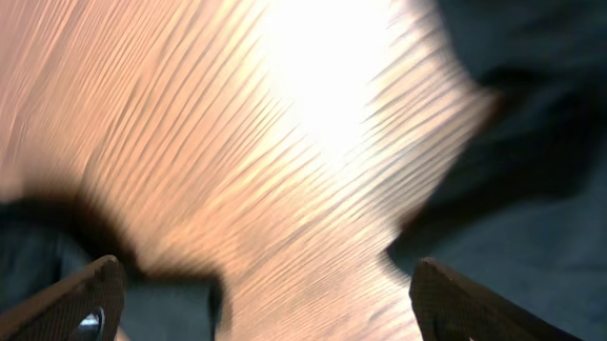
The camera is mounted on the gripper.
Centering the tool tip on the black garment seen at [509, 224] calls for a sideways translation of 0.14 m right.
Moving straight along its axis, the tool tip reaches the level of the black garment seen at [509, 224] after 0.09 m.
